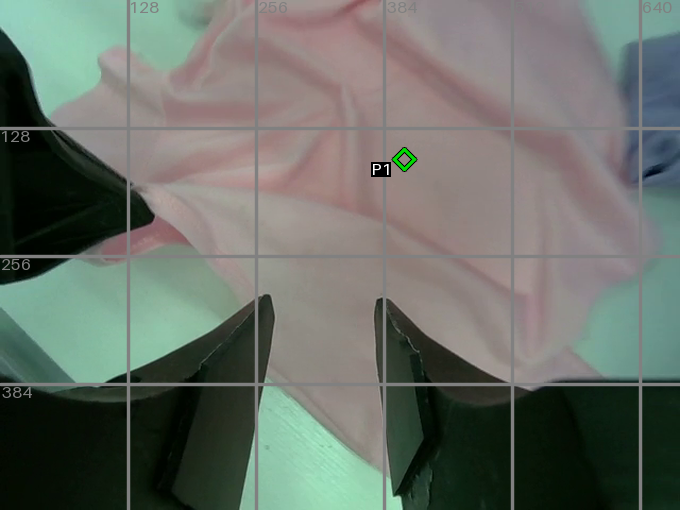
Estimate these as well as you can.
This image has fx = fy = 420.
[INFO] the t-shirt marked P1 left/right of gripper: Right
